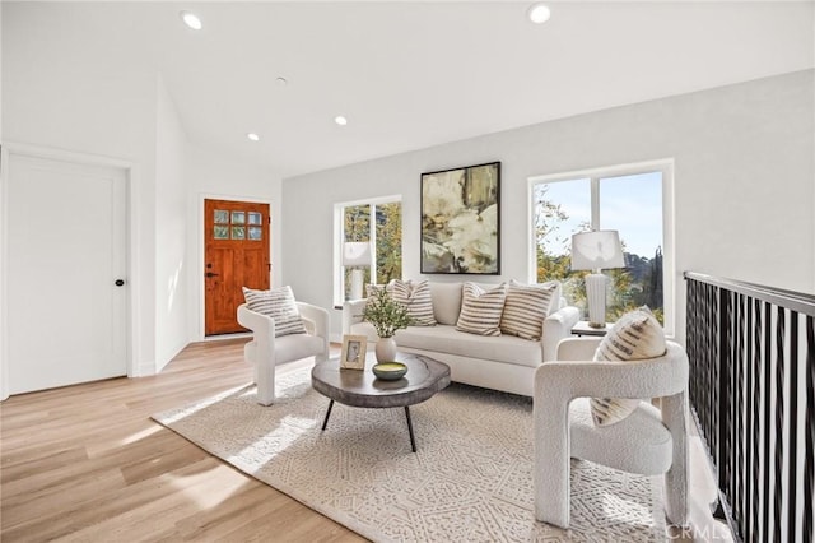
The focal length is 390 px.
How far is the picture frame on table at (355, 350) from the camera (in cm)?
268.6
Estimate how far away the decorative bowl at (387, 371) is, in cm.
240.8
